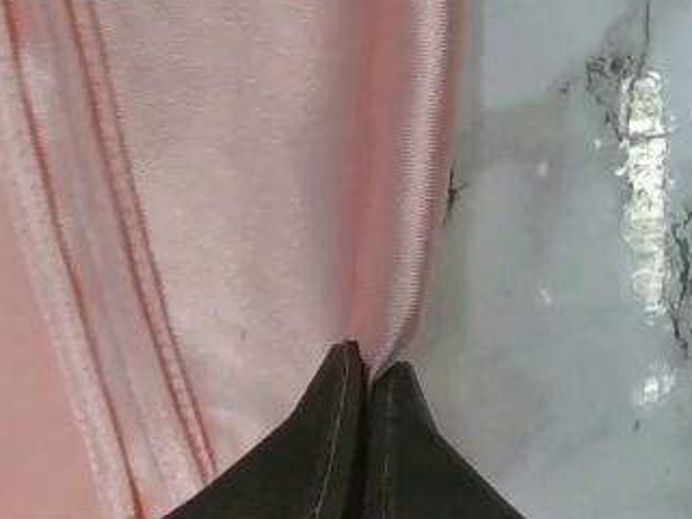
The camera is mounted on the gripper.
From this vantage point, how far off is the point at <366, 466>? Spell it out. ten centimetres
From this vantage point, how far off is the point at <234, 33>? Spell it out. seventeen centimetres
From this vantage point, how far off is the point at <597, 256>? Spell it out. seventeen centimetres
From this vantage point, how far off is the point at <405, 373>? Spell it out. thirteen centimetres
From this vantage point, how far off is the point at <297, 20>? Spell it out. sixteen centimetres
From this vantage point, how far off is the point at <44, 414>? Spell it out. eighteen centimetres
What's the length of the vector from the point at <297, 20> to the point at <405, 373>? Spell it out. seven centimetres
